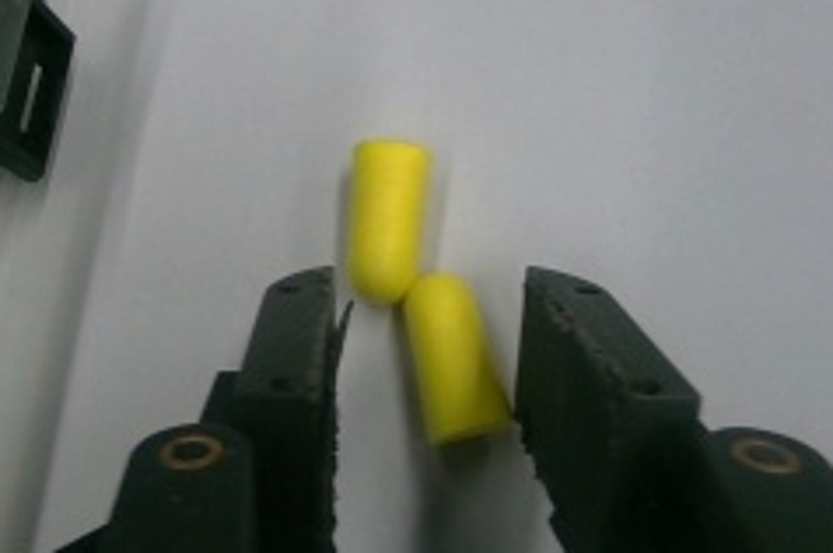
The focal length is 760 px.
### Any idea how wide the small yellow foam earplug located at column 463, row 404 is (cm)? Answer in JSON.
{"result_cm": 1.1}

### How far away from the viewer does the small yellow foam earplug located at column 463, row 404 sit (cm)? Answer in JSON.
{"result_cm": 9.5}

